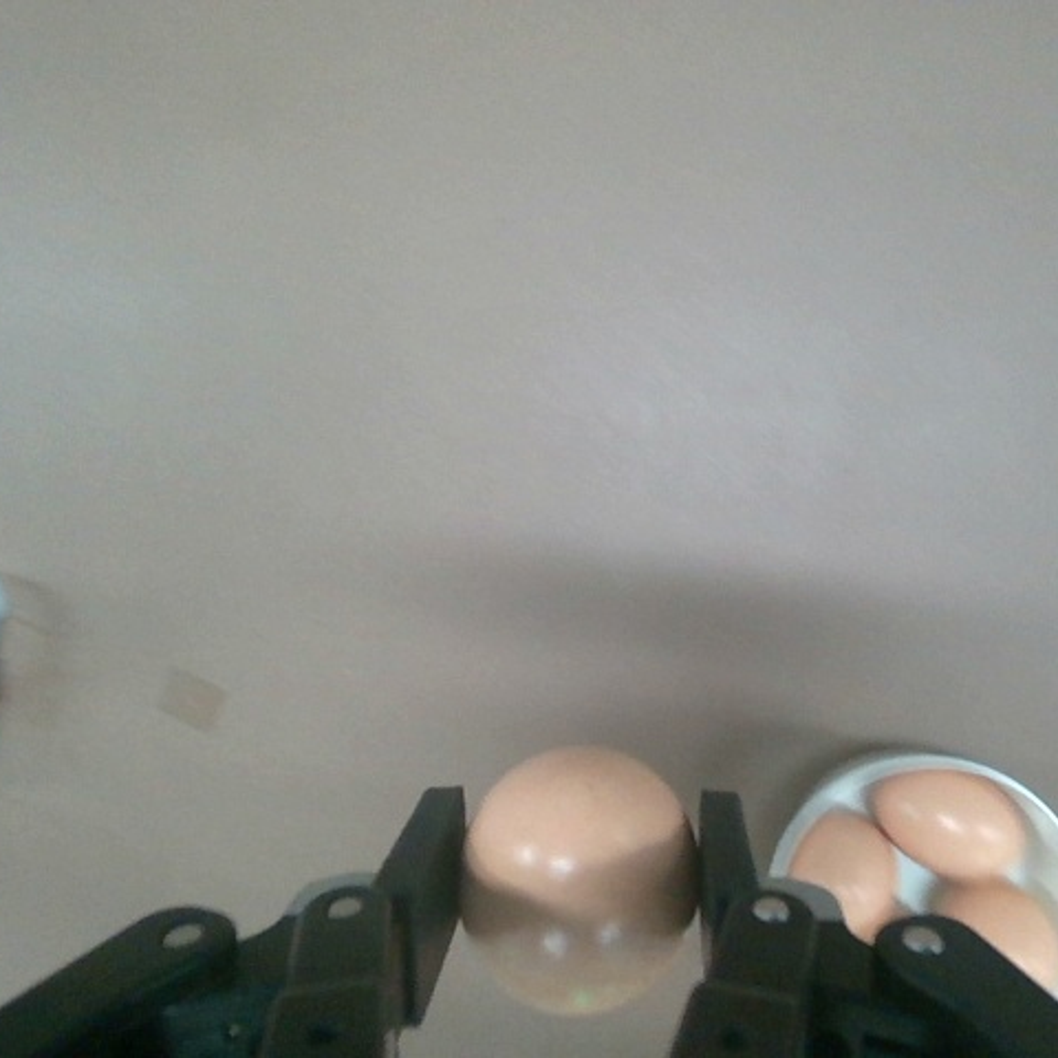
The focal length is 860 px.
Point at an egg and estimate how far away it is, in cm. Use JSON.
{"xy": [578, 873], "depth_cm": 13.5}
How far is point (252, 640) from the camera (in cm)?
39.0
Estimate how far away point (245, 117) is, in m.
0.380
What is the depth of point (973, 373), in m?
0.354
